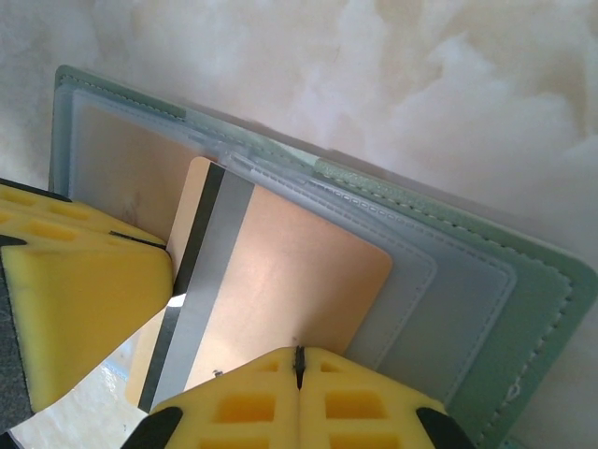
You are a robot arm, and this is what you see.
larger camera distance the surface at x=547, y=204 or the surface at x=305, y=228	surface at x=305, y=228
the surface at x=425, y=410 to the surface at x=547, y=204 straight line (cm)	4
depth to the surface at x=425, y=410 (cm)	6
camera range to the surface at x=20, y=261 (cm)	7
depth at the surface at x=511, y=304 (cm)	7
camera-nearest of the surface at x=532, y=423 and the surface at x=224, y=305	surface at x=532, y=423
